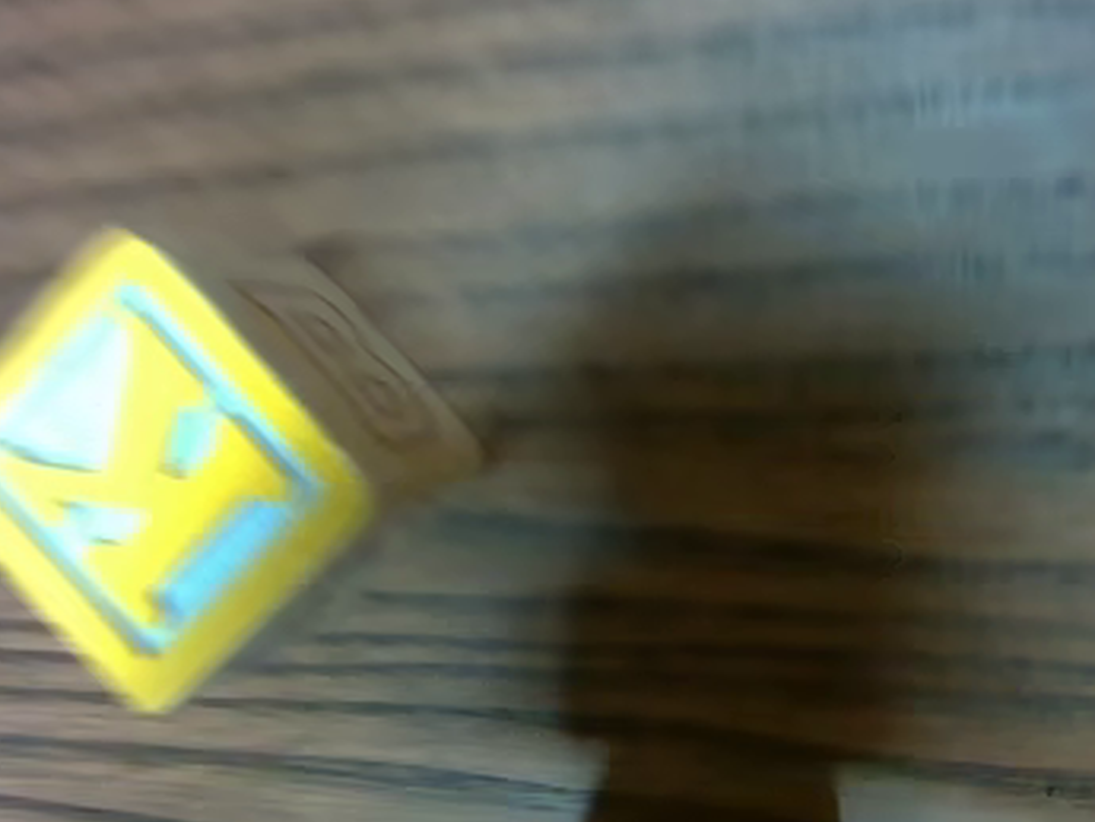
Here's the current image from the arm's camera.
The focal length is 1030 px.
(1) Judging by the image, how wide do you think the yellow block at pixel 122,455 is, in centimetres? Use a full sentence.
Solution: The true width of the yellow block at pixel 122,455 is 3 cm.
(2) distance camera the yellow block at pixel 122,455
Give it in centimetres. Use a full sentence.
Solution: From the viewpoint of this photo, the yellow block at pixel 122,455 is 8 cm away.
